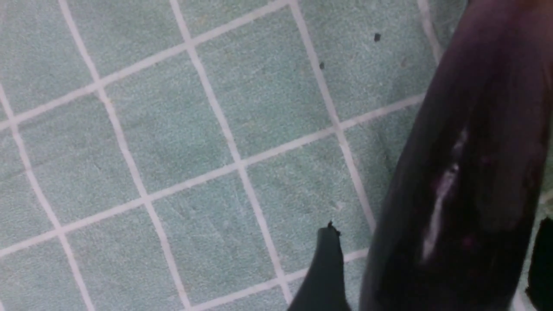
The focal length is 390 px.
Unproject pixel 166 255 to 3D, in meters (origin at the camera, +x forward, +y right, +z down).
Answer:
(0.158, -0.047, 0.038)

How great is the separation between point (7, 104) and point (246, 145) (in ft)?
0.316

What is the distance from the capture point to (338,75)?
14.7cm

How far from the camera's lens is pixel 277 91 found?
0.485 feet

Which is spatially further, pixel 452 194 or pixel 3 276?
pixel 3 276

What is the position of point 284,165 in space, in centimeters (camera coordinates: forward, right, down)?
(15.2, 0.0, 0.1)

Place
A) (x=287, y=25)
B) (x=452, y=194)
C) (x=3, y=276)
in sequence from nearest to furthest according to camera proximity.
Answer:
(x=452, y=194) < (x=287, y=25) < (x=3, y=276)

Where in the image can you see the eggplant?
(466, 172)

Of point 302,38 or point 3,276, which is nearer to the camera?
point 302,38

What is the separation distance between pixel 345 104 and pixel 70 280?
0.435 feet

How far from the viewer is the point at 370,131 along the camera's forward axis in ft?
0.488

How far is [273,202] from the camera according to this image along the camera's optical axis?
0.154m

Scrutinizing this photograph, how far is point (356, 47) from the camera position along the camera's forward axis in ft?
0.477

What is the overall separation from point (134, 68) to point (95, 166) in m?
0.041

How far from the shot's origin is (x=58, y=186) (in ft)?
0.516

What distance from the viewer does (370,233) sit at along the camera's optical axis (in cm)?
15.4

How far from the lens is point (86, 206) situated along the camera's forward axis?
15.7 cm

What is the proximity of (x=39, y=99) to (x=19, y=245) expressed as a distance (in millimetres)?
61
